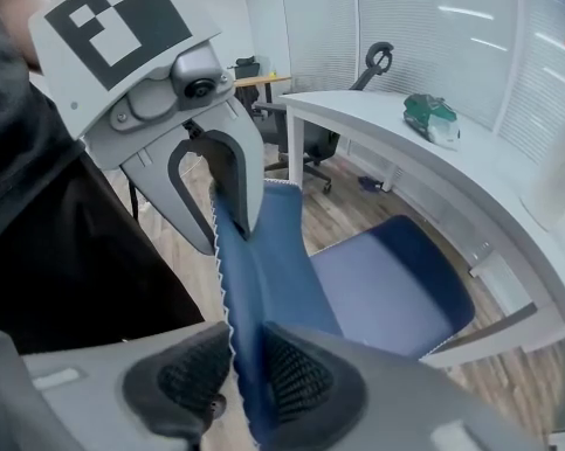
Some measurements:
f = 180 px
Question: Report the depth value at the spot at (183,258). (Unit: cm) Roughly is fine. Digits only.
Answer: 99

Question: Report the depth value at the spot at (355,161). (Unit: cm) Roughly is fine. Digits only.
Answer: 174

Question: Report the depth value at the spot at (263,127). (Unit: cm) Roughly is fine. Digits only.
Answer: 116

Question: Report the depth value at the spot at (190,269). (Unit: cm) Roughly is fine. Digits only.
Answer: 94

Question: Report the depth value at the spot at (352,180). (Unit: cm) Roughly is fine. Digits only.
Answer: 154

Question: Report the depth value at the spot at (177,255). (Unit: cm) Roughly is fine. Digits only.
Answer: 100

